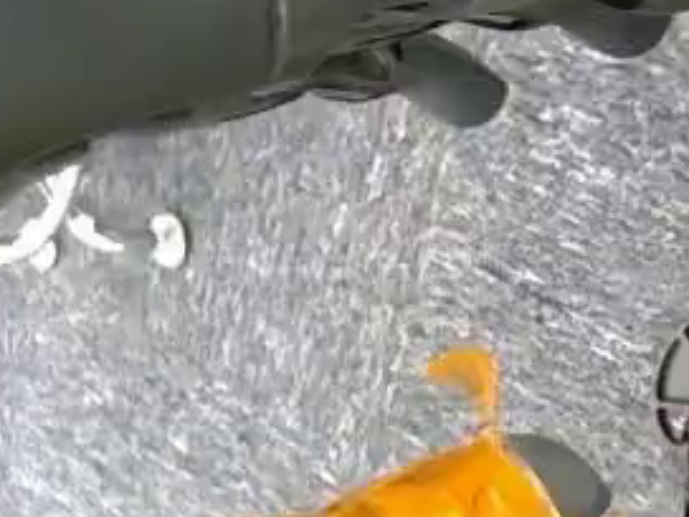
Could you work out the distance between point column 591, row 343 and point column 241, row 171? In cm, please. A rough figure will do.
~36 cm
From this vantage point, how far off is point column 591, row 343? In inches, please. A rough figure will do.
Close to 29 in.
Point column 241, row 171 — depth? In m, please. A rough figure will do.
Close to 0.95 m.
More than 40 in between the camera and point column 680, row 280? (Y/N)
N
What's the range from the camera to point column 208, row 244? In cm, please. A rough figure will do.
Its depth is about 100 cm.
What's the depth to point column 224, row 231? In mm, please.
Roughly 980 mm.
